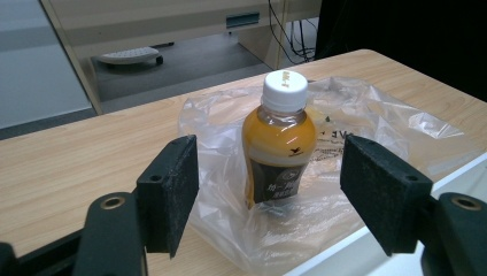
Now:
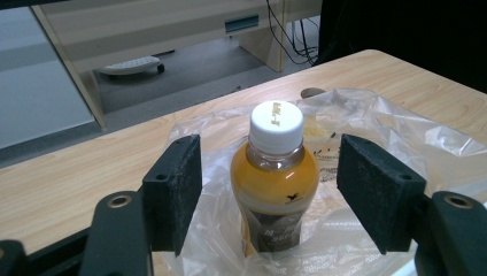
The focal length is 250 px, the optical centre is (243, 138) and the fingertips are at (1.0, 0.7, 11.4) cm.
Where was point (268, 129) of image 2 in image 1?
[279, 90]
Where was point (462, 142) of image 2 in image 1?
[440, 126]
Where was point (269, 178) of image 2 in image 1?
[276, 133]
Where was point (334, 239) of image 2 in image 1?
[328, 190]
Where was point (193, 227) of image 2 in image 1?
[204, 183]
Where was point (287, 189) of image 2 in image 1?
[291, 143]
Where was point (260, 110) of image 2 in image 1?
[272, 77]
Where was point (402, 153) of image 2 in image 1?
[388, 136]
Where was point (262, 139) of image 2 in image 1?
[273, 99]
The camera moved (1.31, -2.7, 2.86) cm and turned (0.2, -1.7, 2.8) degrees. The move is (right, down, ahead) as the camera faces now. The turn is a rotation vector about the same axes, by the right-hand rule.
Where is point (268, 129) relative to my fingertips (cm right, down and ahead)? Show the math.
Same point in image 1: (279, 90)
Lens distortion: small
Without the rotation = (279, 90) rotated by (-0.2, 1.7, -2.8) degrees = (284, 89)
Disparity in y = 89 - 129 = -40 px
Pixels from centre = 89 - 138 = -49 px
Depth = (focal length * move down - pixels from centre * move ahead) / disparity = (250 * (-2.7) - (-49) * 2.86) / (-40) = (-675 - (-140.14)) / (-40) = -534.86 / (-40) = 13.4 cm
Right of the camera = (x - centre x) * depth / focal length = (268 - 243) * 13.4 / 250 = 1.3 cm
Down from the camera = (y - centre y) * depth / focal length = (129 - 138) * 13.4 / 250 = -0.5 cm
From the fingertips = (right, down, depth) - fingertips = (1.3, -0.5, 13.4) - (1.0, 0.7, 11.4) = (0.3, -1.2, 2.0) cm
Would closing now pinch that exact spot? no
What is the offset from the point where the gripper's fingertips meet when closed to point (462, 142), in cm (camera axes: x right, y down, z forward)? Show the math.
Same point in image 1: (440, 126)
Lens distortion: small
Without the rotation = (440, 126) rotated by (-0.2, 1.7, -2.8) degrees = (451, 117)
Disparity in y = 117 - 142 = -25 px
Pixels from centre = 117 - 138 = -21 px
Depth = (focal length * move down - pixels from centre * move ahead) / disparity = (250 * (-2.7) - (-21) * 2.86) / (-25) = (-675 - (-60.06)) / (-25) = -614.94 / (-25) = 24.6 cm
Right of the camera: about 21.7 cm
Down from the camera: about 0.4 cm
From the fingertips = (right, down, depth) - fingertips = (21.7, 0.4, 24.6) - (1.0, 0.7, 11.4) = (20.7, -0.3, 13.2) cm
Would closing now pinch that exact spot? no
